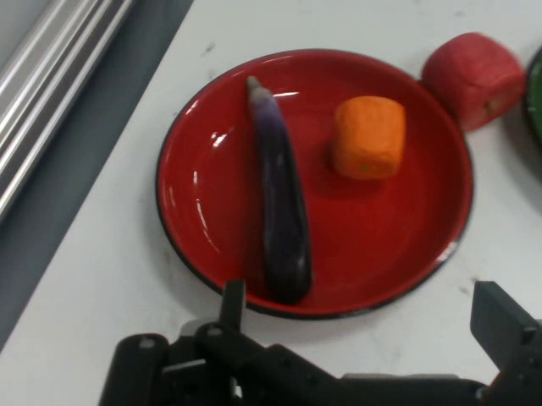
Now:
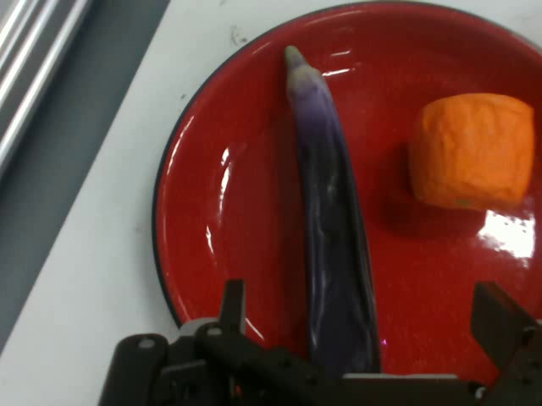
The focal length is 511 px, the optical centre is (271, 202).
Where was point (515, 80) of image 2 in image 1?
[398, 98]
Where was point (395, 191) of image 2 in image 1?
[322, 170]
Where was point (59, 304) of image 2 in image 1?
[80, 251]
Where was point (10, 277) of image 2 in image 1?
[40, 239]
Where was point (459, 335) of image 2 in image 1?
[365, 257]
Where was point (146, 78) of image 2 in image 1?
[147, 101]
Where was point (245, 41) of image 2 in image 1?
[219, 77]
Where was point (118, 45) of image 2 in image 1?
[126, 82]
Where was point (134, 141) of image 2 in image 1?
[138, 142]
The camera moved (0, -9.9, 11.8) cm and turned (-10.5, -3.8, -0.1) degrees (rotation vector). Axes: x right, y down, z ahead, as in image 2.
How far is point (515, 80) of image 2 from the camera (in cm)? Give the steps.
Same point in image 1: (398, 98)
Lens distortion: small
Without the rotation = (398, 98) rotated by (10.5, 3.8, 0.1) degrees = (444, -7)
Parallax in y = -7 - 80 = -87 px
Pixels from centre = -7 - 202 = -209 px
Depth = (focal length · move down - pixels from centre · move ahead) / parallax = (511 · (-9.9) - (-209) · 11.8) / (-87) = (-5058.9 - (-2466.2)) / (-87) = -2592.7 / (-87) = 29.8 cm
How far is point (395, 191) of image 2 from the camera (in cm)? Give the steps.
Same point in image 1: (322, 170)
Lens distortion: small
Without the rotation = (322, 170) rotated by (10.5, 3.8, 0.1) degrees = (359, 73)
Parallax in y = 73 - 191 = -118 px
Pixels from centre = 73 - 202 = -129 px
Depth = (focal length · move down - pixels from centre · move ahead) / parallax = (511 · (-9.9) - (-129) · 11.8) / (-118) = (-5058.9 - (-1522.2)) / (-118) = -3536.7 / (-118) = 30.0 cm
